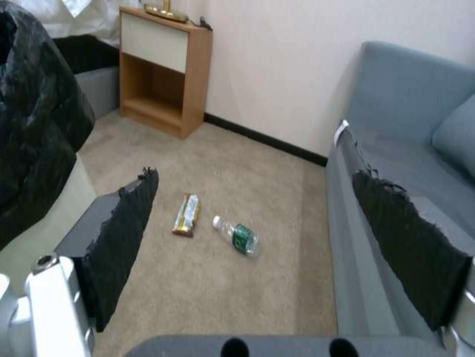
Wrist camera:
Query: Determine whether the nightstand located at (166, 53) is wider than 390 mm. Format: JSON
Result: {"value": true}
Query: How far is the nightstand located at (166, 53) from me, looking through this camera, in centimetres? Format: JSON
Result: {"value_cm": 120.5}
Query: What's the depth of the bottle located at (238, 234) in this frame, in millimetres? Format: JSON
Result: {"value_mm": 809}
